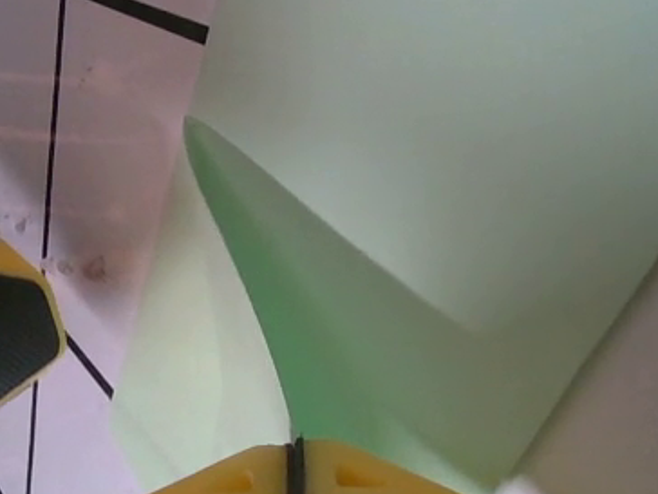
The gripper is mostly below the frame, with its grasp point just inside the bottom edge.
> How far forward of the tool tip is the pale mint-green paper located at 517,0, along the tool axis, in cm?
2.5
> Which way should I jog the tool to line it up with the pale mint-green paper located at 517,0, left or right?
right
